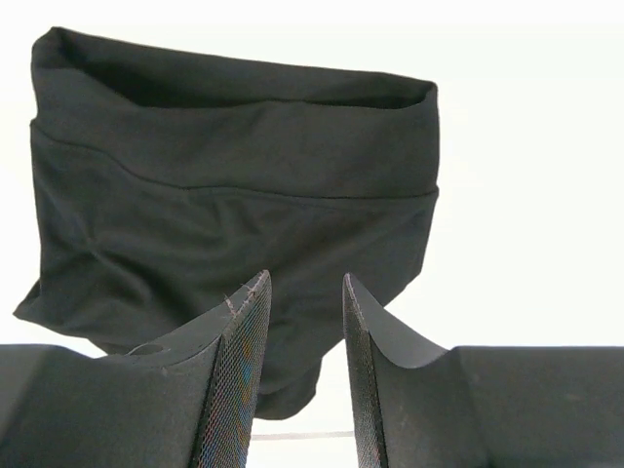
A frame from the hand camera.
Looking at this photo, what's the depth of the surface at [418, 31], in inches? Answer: 8.8 in
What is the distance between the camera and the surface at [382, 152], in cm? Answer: 25.1 cm
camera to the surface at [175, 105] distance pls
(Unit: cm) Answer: 25.3 cm
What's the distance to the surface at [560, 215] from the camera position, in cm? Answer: 26.4 cm
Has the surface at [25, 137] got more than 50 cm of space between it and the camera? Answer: No
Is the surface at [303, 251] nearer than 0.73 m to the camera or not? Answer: Yes
